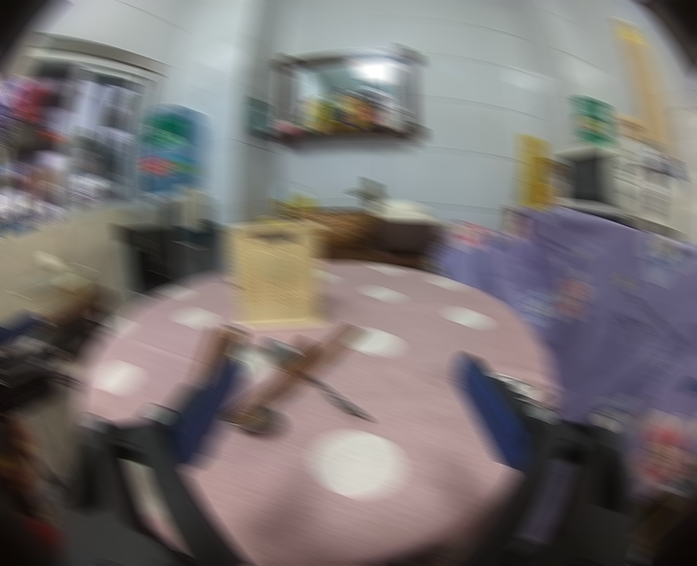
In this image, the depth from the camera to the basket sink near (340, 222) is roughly 38.9 inches.
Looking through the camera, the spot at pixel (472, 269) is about 33.0 inches away.
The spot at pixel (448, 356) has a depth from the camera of 12.8 inches.
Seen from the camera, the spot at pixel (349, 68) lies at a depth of 45.0 inches.
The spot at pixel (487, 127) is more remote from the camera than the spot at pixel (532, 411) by 41.2 inches.
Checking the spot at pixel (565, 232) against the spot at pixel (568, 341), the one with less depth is the spot at pixel (568, 341).
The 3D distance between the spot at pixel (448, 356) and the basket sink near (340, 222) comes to 29.6 inches.
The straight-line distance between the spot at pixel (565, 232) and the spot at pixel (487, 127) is 29.9 inches.
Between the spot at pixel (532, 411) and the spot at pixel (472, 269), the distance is 33.8 inches.
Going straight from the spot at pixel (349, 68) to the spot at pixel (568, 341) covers 63.2 inches.
